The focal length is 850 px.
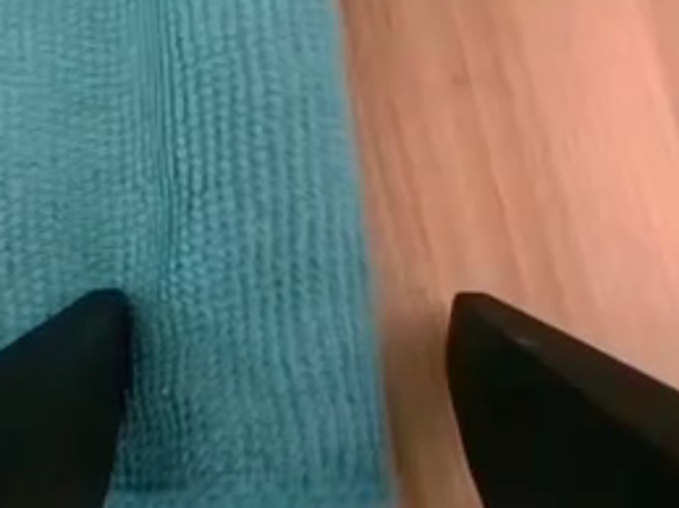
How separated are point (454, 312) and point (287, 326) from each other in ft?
0.068

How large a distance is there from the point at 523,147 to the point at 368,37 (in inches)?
1.08

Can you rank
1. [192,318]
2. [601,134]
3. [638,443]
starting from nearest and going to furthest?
[638,443] < [192,318] < [601,134]

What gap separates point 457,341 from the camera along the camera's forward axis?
0.107 m

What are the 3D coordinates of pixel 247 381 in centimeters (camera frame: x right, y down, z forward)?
(-1.2, 1.6, 10.5)

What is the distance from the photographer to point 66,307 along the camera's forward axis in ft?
0.349

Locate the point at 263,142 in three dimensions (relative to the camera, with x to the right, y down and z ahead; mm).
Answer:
(-10, -14, 107)

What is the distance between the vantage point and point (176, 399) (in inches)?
4.15

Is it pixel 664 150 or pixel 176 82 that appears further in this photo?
pixel 664 150

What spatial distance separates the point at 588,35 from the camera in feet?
0.431

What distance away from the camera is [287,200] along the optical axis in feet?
0.351

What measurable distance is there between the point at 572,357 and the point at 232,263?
40mm

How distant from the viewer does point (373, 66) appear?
126mm

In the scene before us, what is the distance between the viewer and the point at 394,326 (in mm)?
119

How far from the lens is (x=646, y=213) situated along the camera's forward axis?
127mm

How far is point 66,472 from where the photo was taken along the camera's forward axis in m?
0.077

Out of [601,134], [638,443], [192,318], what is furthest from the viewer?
[601,134]

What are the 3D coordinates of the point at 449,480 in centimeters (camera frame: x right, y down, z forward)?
(1.4, 2.9, 11.6)

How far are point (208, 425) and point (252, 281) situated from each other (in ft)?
0.061

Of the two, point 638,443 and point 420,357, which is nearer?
point 638,443

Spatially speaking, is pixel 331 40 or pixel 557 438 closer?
pixel 557 438

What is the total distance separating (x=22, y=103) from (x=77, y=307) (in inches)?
1.26
